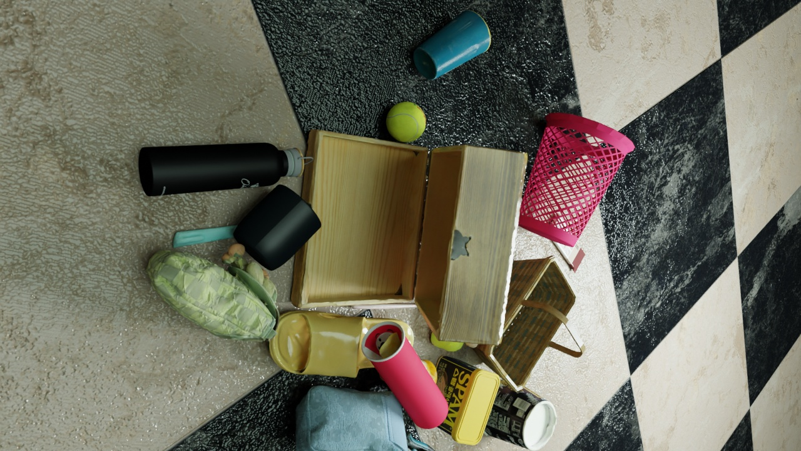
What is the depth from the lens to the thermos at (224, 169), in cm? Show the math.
Edges: (139, 174), (311, 158)
True span across the view ≈ 23.4 cm
Apparent span = √((311 − 139)² + (174 − 158)²) = 173 px
Focal length ≈ 570 px
Depth = focal length × true span / apparent span = 570 × 23.4 / 173 = 77.1 cm
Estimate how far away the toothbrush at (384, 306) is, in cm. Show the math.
Edges: (351, 307), (416, 305)
True span across the view ≈ 11.4 cm
Apparent span = √((416 − 351)² + (307 − 305)²) = 65 px
Depth = focal length × true span / apparent span = 570 × 11.4 / 65 = 100.0 cm
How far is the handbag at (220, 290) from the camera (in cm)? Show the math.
Edges: (155, 291), (277, 291)
True span across the view ≈ 16.2 cm
Apparent span = 277 − 155 = 122 px
Depth = focal length × true span / apparent span = 570 × 16.2 / 122 = 75.7 cm
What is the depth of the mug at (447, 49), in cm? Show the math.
Edges: (414, 64), (487, 25)
True span across the view ≈ 14.1 cm
Apparent span = √((487 − 414)² + (64 − 25)²) = 83 px
Depth = focal length × true span / apparent span = 570 × 14.1 / 83 = 96.8 cm
